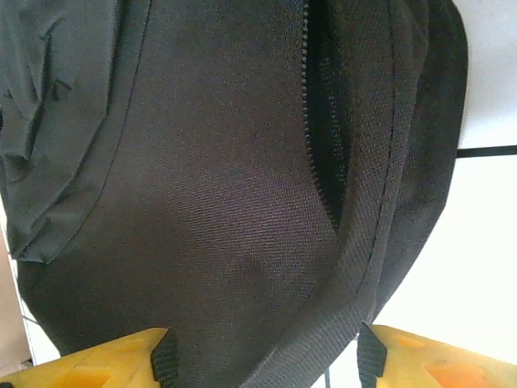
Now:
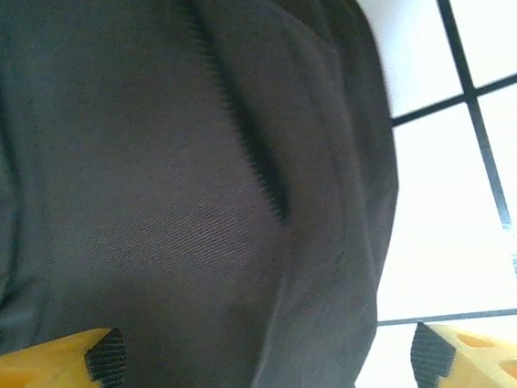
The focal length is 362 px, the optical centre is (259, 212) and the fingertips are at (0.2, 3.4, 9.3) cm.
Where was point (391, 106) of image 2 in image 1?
[462, 135]
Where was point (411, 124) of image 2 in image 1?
[473, 159]
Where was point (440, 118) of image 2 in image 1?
[502, 162]
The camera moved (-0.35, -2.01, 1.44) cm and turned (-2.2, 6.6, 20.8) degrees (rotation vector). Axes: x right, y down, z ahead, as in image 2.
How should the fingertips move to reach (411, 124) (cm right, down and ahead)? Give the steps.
Match in image 1: (473, 159)
Lens distortion: small
Without the rotation = (473, 159) rotated by (2.2, -6.6, -20.8) degrees = (390, 86)
Shift in y = 86 − 124 = -38 px
Pixels from centre = 86 − 212 = -126 px
Depth = (focal length × move down − pixels from centre × move ahead) / shift = (362 × (-2.01) − (-126) × 1.44) / (-38) = (-727.62 − (-181.44)) / (-38) = -546.18 / (-38) = 14.4 cm
Right of the camera = (x − centre x) × depth / focal length = (411 − 259) × 14.4 / 362 = 6.0 cm
Down from the camera = (y − centre y) × depth / focal length = (124 − 212) × 14.4 / 362 = -3.5 cm
Offset = (right, down, depth) − fingertips = (6.0, -3.5, 14.4) − (0.2, 3.4, 9.3) = (5.8, -6.9, 5.1) cm
Between the fingers? no
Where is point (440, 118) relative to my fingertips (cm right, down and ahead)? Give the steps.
Match in image 1: (502, 162)
Lens distortion: small
Without the rotation = (502, 162) rotated by (2.2, -6.6, -20.8) degrees = (415, 80)
Shift in y = 80 − 118 = -38 px
Pixels from centre = 80 − 212 = -132 px
Depth = (focal length × move down − pixels from centre × move ahead) / shift = (362 × (-2.01) − (-132) × 1.44) / (-38) = (-727.62 − (-190.08)) / (-38) = -537.54 / (-38) = 14.1 cm
Right of the camera = (x − centre x) × depth / focal length = (440 − 259) × 14.1 / 362 = 7.0 cm
Down from the camera = (y − centre y) × depth / focal length = (118 − 212) × 14.1 / 362 = -3.7 cm
Offset = (right, down, depth) − fingertips = (7.0, -3.7, 14.1) − (0.2, 3.4, 9.3) = (6.8, -7.1, 4.8) cm
Between the fingers? no
